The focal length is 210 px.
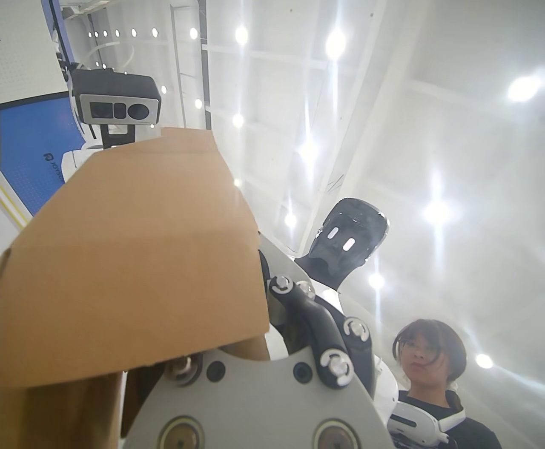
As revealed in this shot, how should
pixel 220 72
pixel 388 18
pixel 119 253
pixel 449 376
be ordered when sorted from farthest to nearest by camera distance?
pixel 220 72 > pixel 388 18 > pixel 449 376 > pixel 119 253

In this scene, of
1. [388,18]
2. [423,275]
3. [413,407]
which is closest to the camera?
[413,407]

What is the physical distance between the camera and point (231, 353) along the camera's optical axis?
63 mm

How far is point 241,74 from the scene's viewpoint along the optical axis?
14.906ft

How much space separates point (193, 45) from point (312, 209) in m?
4.962

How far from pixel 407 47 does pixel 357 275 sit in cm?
437.8

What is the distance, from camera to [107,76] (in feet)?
0.520

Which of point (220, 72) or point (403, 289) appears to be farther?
point (220, 72)

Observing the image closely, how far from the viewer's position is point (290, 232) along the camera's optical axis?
568.7cm

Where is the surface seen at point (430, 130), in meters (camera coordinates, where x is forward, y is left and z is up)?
(3.414, -3.008, 1.728)

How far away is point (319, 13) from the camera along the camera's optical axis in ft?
11.331

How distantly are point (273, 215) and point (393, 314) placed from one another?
3685mm

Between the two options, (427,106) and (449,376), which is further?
(427,106)

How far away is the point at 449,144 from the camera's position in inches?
130.19

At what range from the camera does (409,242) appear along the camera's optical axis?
13.198ft

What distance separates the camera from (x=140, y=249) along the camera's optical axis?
6.4 centimetres

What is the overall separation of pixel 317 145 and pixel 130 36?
19.751ft

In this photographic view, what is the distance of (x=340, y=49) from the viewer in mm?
3641

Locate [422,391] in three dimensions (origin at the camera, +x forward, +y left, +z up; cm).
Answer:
(55.4, -48.0, -48.3)

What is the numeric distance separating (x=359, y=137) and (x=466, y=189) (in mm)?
2112

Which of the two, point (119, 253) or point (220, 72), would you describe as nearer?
point (119, 253)

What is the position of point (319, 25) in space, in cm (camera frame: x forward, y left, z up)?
(356.6, -110.6, 380.2)

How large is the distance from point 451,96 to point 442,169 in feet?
3.916
